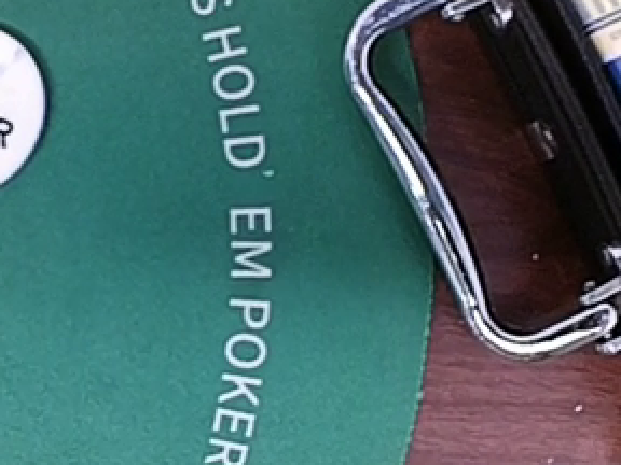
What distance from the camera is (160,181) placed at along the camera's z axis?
18.7cm

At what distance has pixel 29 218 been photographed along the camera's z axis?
18.3 centimetres

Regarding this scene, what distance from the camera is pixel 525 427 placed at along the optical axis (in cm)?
20.3

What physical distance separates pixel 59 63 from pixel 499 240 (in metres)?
0.13

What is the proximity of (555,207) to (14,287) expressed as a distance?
0.15 metres

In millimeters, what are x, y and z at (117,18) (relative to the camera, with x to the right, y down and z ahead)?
(-51, -58, 186)

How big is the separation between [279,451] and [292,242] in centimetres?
5.6

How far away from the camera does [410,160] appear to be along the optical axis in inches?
7.28

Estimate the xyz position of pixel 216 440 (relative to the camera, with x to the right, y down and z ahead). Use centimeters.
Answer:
(-2.5, 5.5, 18.9)

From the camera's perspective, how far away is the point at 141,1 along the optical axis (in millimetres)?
187

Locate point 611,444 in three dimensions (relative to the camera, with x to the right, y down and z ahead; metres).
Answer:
(0.094, 0.063, 0.206)

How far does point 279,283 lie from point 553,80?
8.7 cm

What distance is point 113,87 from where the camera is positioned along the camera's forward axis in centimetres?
18.6

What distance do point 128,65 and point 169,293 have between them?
0.06m

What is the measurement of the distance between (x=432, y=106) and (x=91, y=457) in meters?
0.13

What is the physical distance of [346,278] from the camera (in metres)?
0.19

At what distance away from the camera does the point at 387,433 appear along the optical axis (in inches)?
7.67

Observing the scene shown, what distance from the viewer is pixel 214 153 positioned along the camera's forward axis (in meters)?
0.19
